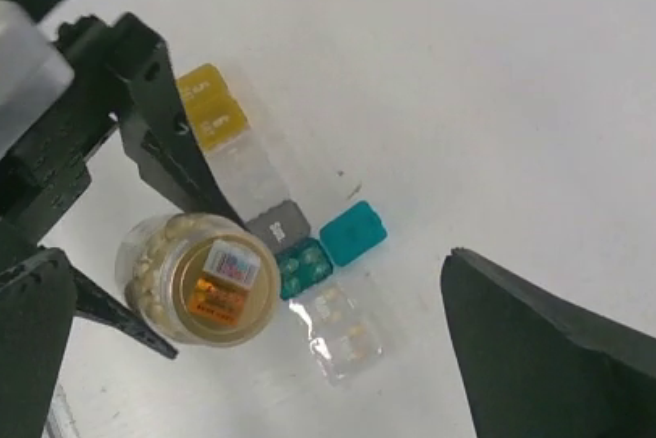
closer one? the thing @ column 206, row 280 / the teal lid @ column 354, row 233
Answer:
thing @ column 206, row 280
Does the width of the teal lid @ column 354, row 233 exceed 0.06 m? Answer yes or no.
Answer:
No
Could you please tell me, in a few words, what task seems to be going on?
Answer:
Filling or sorting a pill organizer
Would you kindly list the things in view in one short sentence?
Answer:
There are black gripper fingers, a round clear jar with a gold lid, and a multicolored pill organizer on a white surface.
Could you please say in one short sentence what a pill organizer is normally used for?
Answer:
It is normally used to store and sort pills by day or dose.
